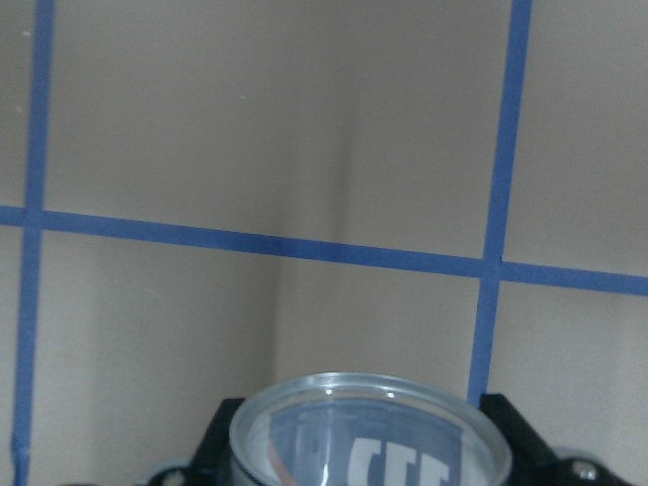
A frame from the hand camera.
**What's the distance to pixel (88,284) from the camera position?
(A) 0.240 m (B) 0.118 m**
(A)

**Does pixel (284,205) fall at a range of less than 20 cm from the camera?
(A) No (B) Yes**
(A)

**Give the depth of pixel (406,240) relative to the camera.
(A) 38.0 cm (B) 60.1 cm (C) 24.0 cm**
(C)

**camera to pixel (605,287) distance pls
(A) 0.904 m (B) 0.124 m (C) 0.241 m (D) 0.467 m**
(C)

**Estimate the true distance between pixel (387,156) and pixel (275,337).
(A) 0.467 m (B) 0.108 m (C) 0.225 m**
(B)

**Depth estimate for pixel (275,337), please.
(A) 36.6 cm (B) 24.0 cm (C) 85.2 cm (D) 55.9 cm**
(B)

